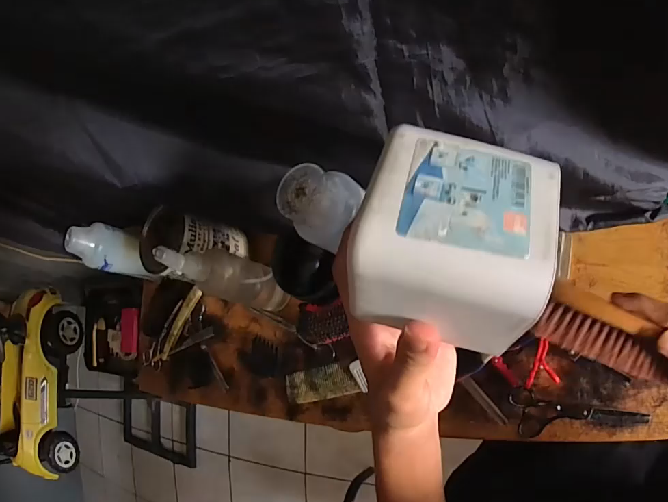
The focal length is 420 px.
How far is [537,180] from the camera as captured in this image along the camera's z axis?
175 millimetres

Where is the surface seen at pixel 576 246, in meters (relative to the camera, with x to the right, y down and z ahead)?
(0.247, -0.009, 0.381)

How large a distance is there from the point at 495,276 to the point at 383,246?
47mm

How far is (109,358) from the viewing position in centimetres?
121.7

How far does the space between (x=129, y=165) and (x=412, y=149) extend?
0.917 feet

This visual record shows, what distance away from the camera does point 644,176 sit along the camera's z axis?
26.6 cm

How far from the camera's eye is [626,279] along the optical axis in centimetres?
35.0

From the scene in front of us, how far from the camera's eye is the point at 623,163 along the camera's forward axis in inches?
10.40

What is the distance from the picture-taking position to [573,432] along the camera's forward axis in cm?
33.8

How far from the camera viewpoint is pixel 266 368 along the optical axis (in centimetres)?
52.0

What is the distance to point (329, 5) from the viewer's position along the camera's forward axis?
0.649 feet

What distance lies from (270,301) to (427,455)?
1.014 ft

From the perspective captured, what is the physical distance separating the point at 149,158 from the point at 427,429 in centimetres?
31.6

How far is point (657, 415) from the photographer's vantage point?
299 millimetres

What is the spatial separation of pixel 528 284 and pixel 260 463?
161.6 cm

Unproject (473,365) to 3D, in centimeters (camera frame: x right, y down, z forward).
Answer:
(13.7, 11.4, 38.9)

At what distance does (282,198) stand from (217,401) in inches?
14.39

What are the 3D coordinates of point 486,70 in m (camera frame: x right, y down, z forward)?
(0.086, -0.113, 0.228)
